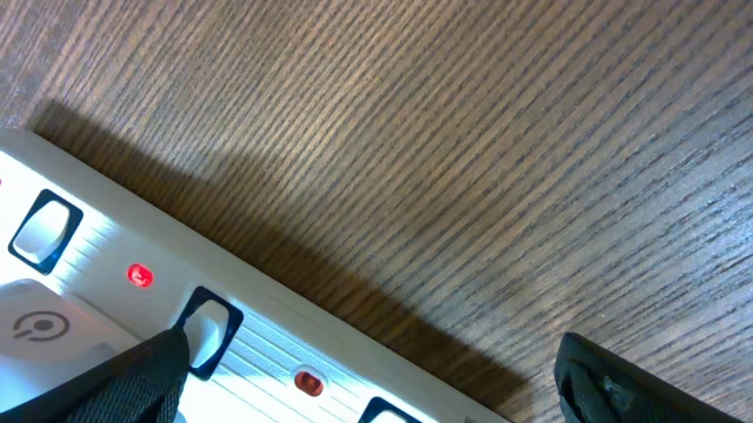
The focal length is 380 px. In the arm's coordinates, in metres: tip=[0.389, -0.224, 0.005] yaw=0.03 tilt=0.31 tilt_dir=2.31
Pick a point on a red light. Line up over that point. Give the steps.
Red light: pixel (139, 275)
Going straight down, the gripper lands at: (383, 321)
Error right in the picture ≈ -0.063 m
Error up in the picture ≈ 0.016 m
Picture right, in the arm's axes = (cos(yaw), sin(yaw)) = (cos(0.03), sin(0.03)) = (1.000, 0.030)
Picture up, in the arm's axes = (-sin(yaw), cos(yaw)) = (-0.030, 1.000)
Move = error right × picture right + error up × picture up = -0.063 × (1.000, 0.030) + 0.016 × (-0.030, 1.000) = (-0.063, 0.014) m
Goal = tip + move = (0.389, -0.224) + (-0.063, 0.014) = (0.326, -0.210) m
Length of the move = √((-0.063)² + 0.014²) = 0.065 m
Lined up already (within 0.02 m)? 0.065 ≥ 0.02, so no
